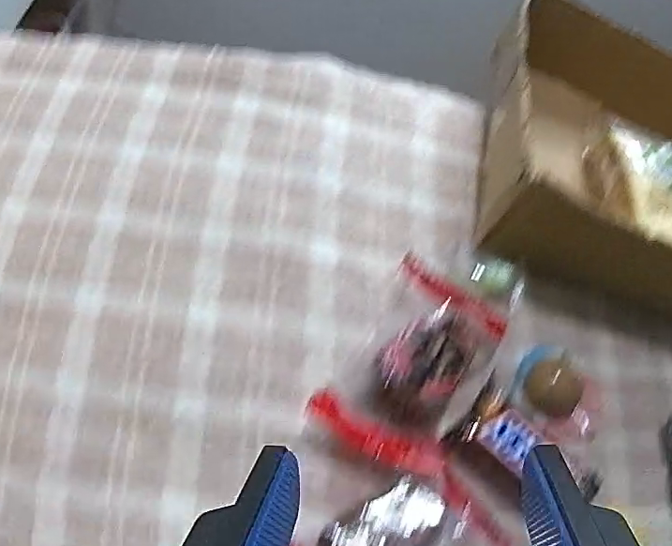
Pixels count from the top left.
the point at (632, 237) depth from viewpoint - 0.230 m
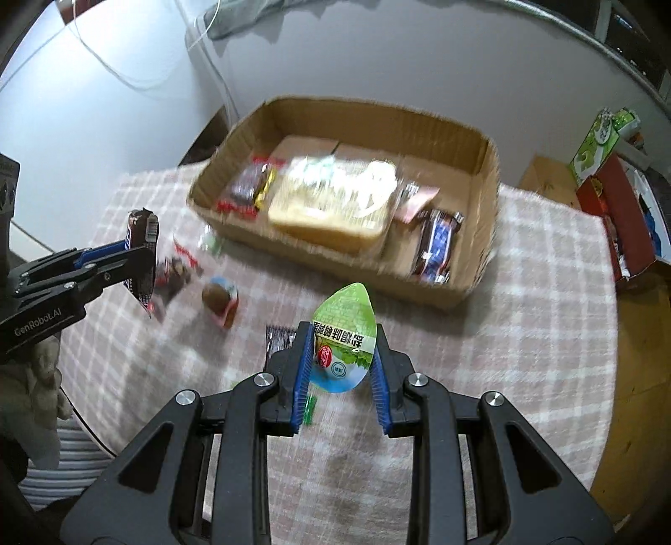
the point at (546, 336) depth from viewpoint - 0.172 m
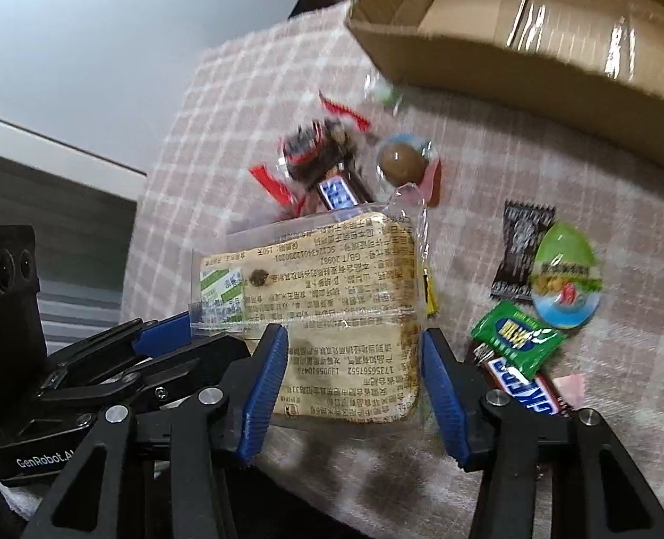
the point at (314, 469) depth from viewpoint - 0.199 m
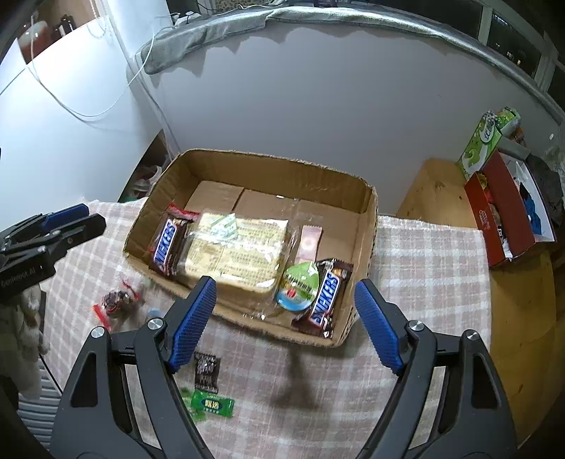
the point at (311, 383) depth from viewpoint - 0.179 m
